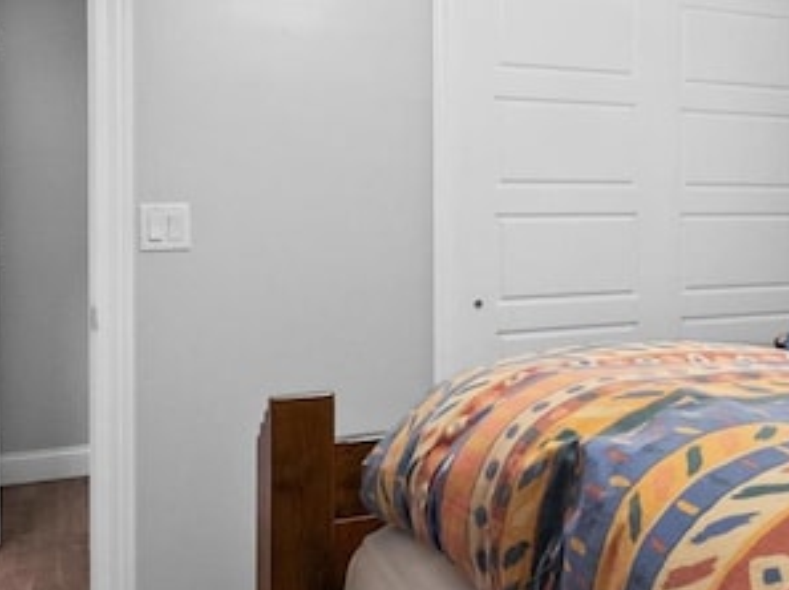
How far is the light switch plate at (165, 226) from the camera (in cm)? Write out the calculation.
Endpoints: (139, 226), (192, 226)
Actual size ≈ 13.9 cm
Size in the image = 192 - 139 = 53 px
Focal length ≈ 960 px
Depth = focal length · actual size / size in the image = 960 · 13.9 / 53 = 251.8 cm
